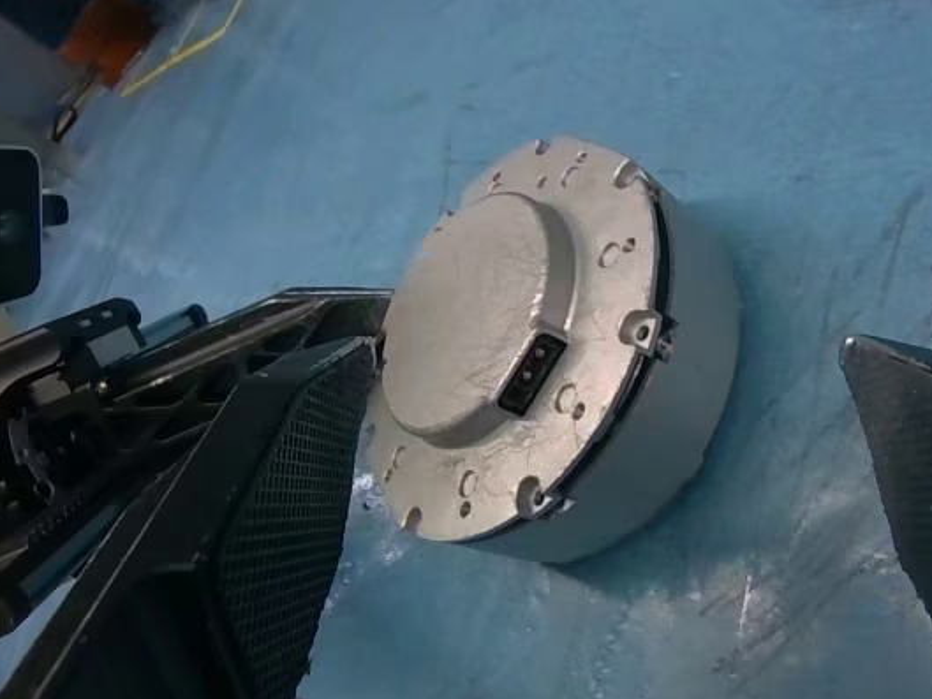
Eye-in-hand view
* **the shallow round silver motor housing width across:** 3.1 inches.
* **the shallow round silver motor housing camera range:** 5.3 inches.
